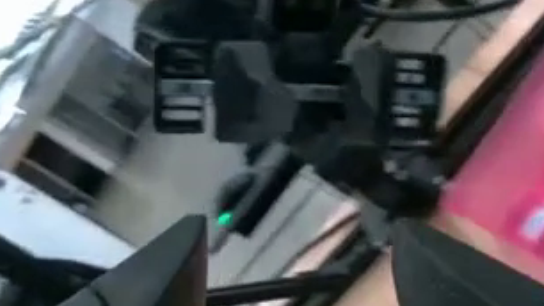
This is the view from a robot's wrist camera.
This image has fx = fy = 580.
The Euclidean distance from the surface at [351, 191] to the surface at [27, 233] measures 376.2 cm.
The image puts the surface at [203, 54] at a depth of 34.8 cm.
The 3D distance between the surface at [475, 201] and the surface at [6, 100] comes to 440.5 cm.
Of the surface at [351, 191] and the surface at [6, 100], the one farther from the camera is the surface at [6, 100].
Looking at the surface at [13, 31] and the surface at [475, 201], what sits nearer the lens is the surface at [475, 201].
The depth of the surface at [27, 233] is 402.1 cm.
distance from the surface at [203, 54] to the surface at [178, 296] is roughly 28.1 cm
